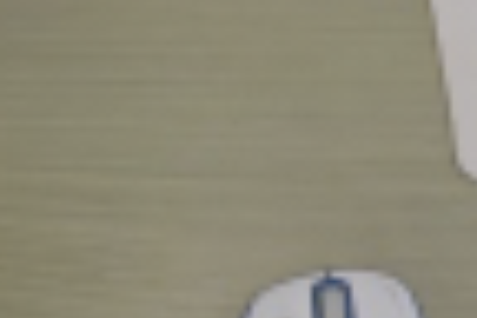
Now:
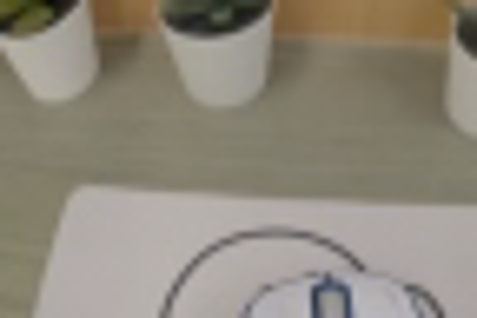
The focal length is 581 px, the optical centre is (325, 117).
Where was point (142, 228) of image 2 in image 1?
out of view
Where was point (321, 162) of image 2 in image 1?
out of view
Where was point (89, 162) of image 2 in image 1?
out of view
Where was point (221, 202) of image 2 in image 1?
out of view
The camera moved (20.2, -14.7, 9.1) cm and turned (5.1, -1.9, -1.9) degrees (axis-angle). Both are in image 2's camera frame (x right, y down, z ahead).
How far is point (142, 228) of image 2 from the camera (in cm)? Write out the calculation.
Same point in image 1: out of view, so can't triangulate
Depth by eye ~ 26.6 cm
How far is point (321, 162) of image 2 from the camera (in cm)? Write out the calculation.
Same point in image 1: out of view, so can't triangulate
Depth by eye ~ 29.5 cm
